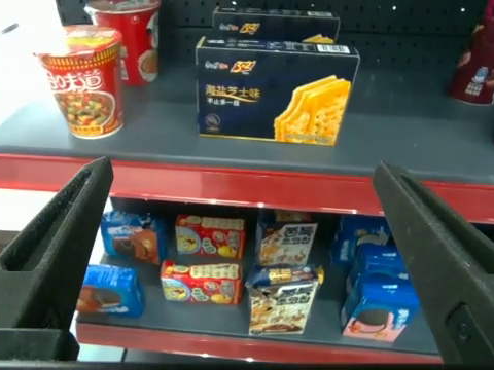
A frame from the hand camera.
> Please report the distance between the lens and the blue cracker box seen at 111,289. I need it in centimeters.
Depth: 59.3 centimeters.
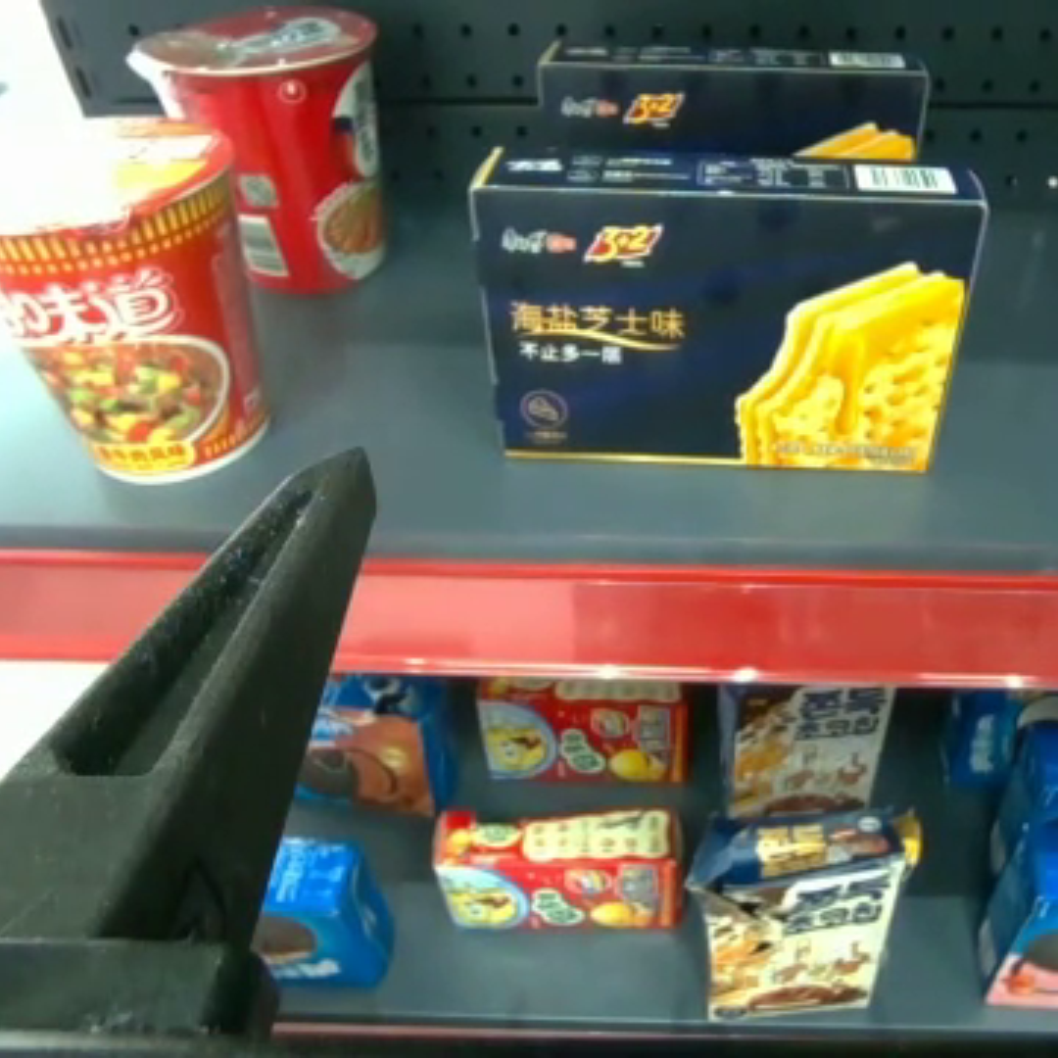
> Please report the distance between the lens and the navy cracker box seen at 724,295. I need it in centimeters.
Depth: 30.0 centimeters.
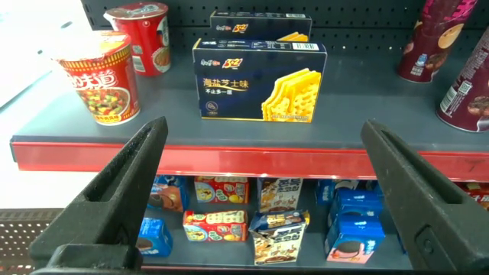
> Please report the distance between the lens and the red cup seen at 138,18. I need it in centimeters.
Depth: 37.3 centimeters.
